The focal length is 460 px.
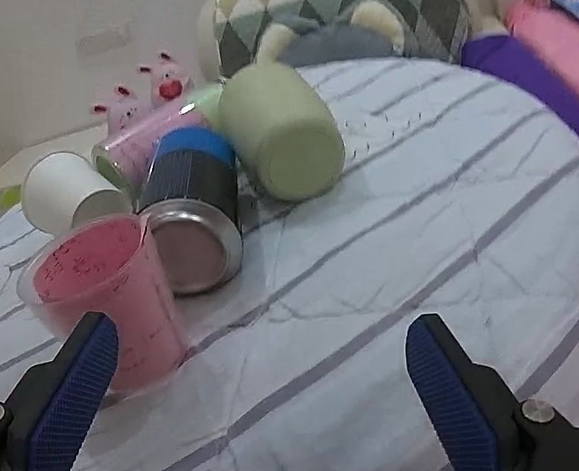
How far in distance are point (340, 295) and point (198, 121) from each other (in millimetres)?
208

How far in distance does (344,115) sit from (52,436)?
373mm

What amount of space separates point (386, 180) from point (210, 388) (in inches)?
6.86

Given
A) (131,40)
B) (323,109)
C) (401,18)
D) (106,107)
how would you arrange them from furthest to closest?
(131,40)
(401,18)
(106,107)
(323,109)

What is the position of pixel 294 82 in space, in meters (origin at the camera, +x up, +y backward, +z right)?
(0.107, -0.315, 0.004)

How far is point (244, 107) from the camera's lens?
0.31 m

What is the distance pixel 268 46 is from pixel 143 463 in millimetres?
1041

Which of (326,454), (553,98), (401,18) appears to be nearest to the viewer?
(326,454)

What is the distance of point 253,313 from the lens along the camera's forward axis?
0.23 meters

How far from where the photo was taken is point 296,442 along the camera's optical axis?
161 millimetres

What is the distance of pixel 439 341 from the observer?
0.335ft

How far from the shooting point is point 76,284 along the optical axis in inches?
8.29

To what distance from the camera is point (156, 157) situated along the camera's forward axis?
0.29 meters

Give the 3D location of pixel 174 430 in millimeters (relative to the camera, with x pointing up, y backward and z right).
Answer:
(-84, -181, -47)

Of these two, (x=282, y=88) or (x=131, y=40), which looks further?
(x=131, y=40)

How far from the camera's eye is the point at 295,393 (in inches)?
7.06

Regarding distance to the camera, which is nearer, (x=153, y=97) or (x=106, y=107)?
(x=106, y=107)

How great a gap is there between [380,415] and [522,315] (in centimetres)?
7.5

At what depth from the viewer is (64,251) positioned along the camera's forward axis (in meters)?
0.21

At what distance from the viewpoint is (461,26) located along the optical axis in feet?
3.23

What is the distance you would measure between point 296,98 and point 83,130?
1616mm

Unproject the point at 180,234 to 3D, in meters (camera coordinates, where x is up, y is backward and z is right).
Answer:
(0.000, -0.235, -0.056)

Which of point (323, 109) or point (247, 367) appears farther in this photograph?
point (323, 109)
